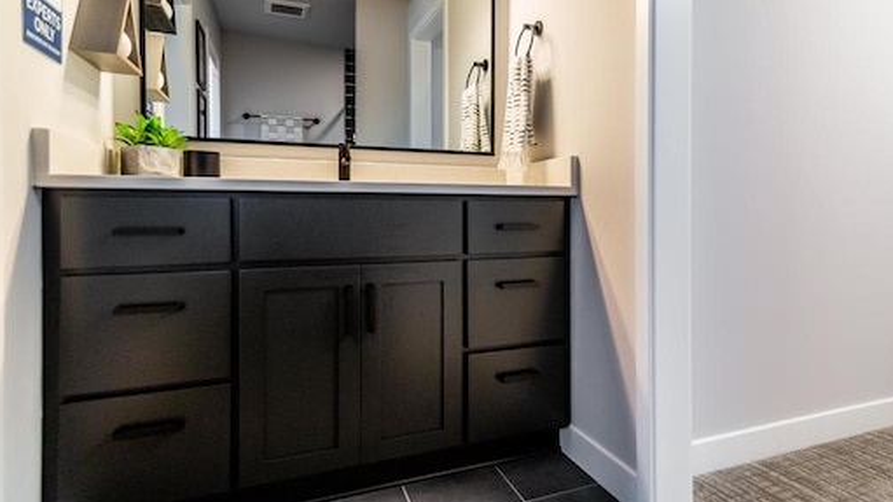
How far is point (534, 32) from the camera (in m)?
2.006
